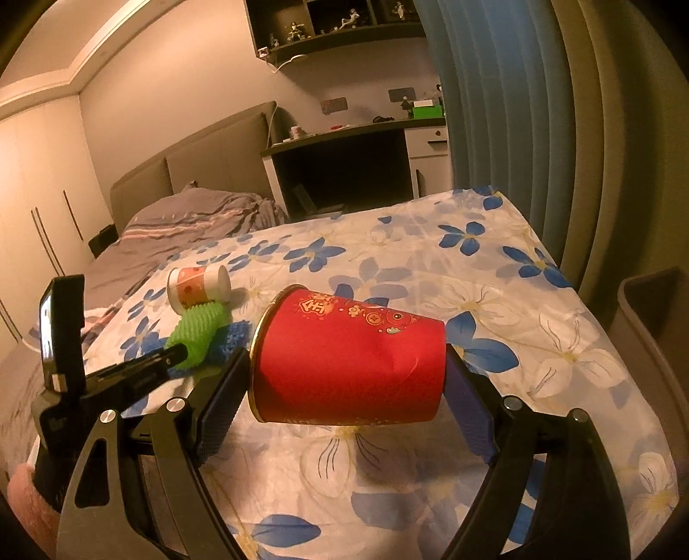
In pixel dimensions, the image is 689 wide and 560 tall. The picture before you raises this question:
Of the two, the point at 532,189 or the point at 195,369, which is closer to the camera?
the point at 195,369

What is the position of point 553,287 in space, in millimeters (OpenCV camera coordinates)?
(246, 6, 240)

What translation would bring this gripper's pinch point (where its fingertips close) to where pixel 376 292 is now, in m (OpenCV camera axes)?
(0.037, -0.024, 0.181)

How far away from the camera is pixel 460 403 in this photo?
84 mm

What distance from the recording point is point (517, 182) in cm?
54.0

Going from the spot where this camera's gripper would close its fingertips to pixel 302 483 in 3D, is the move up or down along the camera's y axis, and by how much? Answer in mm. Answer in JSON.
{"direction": "down", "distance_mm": 103}

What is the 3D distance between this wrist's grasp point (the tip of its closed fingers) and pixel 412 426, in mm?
92

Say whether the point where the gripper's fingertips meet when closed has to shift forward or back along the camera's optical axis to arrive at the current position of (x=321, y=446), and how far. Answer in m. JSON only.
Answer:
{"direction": "forward", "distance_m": 0.039}

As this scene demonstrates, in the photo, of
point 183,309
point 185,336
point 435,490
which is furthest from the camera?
point 183,309

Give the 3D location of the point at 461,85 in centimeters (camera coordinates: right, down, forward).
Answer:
(43.1, -72.1, 70.7)

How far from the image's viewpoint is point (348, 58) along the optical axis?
130.5 centimetres

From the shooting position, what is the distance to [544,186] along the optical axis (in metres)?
0.409

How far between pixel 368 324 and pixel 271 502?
149 mm

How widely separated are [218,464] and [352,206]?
1.525m

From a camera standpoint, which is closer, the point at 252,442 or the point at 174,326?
the point at 252,442

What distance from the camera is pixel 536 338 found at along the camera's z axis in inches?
7.76

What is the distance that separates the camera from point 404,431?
0.166 meters

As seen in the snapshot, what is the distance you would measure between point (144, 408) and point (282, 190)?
130.0 centimetres

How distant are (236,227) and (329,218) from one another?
0.827 m

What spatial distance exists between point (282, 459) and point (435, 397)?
0.442 feet

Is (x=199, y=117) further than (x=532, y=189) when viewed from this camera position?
Yes

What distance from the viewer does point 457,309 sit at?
258mm

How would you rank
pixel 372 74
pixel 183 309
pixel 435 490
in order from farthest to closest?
pixel 372 74, pixel 183 309, pixel 435 490

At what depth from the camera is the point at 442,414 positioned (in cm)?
17.0

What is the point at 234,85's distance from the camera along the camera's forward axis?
4.607 ft

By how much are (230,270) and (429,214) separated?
1.232 ft

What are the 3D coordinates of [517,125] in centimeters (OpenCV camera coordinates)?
(41.4, -37.2, 45.1)
